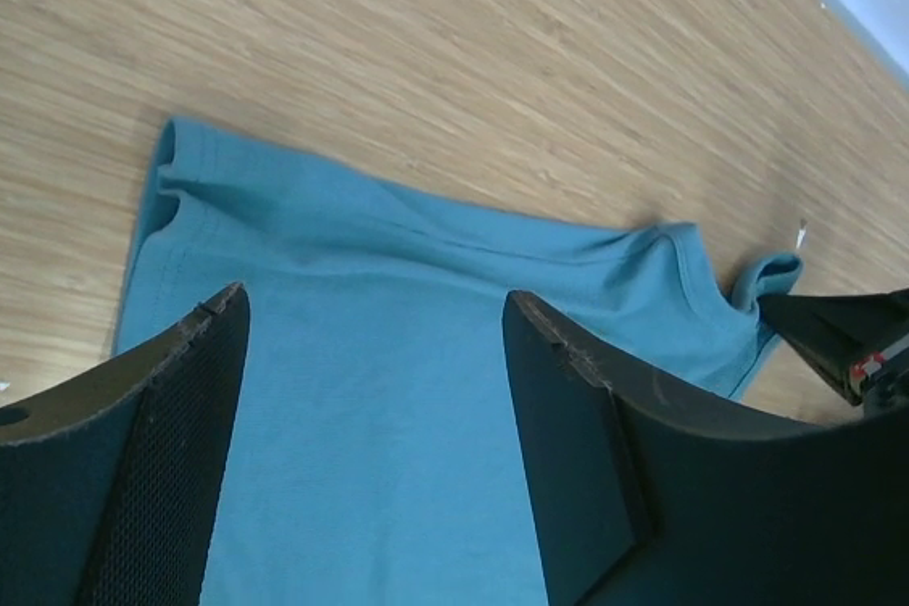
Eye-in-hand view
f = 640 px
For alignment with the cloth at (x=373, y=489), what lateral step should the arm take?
left 7 millimeters
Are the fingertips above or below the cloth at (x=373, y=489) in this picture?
above
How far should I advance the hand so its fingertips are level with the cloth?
around 13 millimeters
